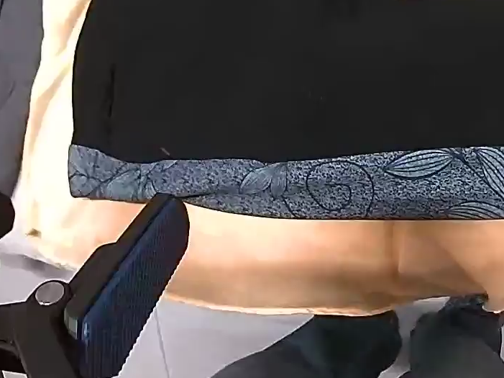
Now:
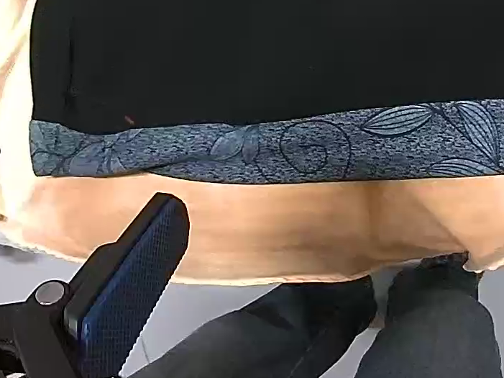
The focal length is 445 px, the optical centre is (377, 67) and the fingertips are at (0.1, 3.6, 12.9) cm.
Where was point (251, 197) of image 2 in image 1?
[277, 230]
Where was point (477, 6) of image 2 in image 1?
[499, 55]
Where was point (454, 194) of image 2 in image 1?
[473, 235]
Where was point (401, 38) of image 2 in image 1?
[424, 85]
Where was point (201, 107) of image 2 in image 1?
[233, 144]
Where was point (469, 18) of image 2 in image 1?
[491, 67]
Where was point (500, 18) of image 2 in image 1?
out of view
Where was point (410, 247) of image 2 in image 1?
[429, 285]
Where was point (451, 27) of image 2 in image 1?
[473, 75]
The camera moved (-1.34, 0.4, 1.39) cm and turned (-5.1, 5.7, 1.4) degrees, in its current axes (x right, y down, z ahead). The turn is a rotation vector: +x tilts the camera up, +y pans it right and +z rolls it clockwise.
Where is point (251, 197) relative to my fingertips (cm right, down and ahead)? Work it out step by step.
Match in image 1: (277, 230)
Lens distortion: too large to triangulate
Depth ≈ 31.4 cm
Right of the camera ≈ -9.5 cm
Down from the camera ≈ 9.7 cm
Offset = (right, down, depth) - fingertips = (-9.5, 9.7, 31.4) - (0.1, 3.6, 12.9) = (-9.6, 6.1, 18.5) cm
Between the fingers? no
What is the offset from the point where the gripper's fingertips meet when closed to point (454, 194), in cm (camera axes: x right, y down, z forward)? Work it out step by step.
Match in image 1: (473, 235)
Lens distortion: too large to triangulate
Depth ≈ 30.4 cm
Right of the camera ≈ 5.5 cm
Down from the camera ≈ 9.0 cm
Offset = (right, down, depth) - fingertips = (5.5, 9.0, 30.4) - (0.1, 3.6, 12.9) = (5.4, 5.4, 17.5) cm
Between the fingers? no
